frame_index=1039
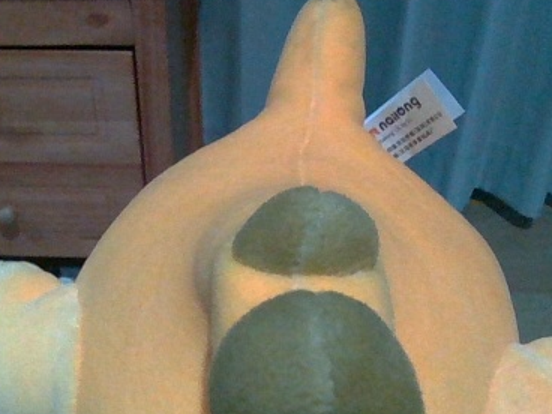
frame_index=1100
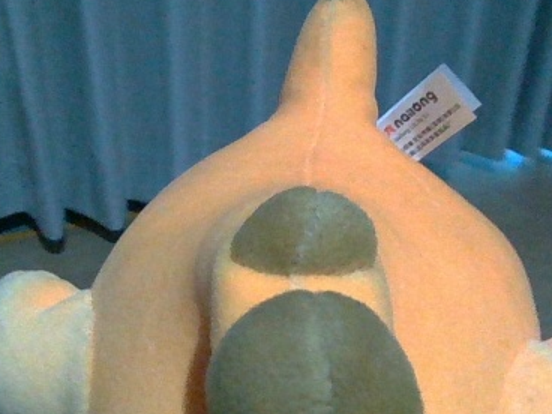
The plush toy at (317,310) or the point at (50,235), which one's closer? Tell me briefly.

Going with the plush toy at (317,310).

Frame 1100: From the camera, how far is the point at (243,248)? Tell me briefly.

Estimated at 80 mm.

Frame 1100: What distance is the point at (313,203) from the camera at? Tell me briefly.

Roughly 78 mm.

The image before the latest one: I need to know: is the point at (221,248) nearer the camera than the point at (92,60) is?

Yes

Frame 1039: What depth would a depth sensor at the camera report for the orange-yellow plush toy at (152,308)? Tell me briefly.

The depth is 126 mm.

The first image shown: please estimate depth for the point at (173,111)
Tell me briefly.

About 754 mm.

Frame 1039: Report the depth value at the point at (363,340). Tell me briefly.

Roughly 68 mm from the viewpoint.

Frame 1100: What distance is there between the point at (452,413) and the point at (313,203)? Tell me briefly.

73 mm or so.

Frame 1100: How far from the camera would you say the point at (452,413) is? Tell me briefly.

It's 126 mm away.

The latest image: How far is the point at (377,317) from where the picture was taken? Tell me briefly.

Roughly 71 mm.

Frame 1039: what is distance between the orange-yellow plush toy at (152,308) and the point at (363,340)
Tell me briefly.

Approximately 69 mm.

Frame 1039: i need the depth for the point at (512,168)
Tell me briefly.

Its depth is about 1122 mm.

